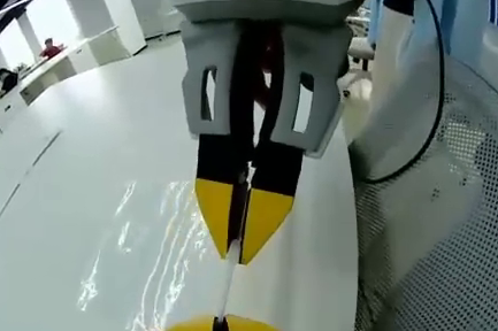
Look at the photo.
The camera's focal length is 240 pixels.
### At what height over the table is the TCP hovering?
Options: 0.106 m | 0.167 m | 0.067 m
0.067 m

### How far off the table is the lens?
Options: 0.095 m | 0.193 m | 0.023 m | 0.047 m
0.193 m

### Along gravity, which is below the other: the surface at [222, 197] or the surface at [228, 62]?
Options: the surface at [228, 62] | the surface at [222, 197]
the surface at [222, 197]

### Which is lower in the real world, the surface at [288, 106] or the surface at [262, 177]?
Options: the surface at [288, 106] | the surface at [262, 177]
the surface at [262, 177]

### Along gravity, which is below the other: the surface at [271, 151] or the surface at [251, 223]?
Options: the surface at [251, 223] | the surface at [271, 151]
the surface at [251, 223]

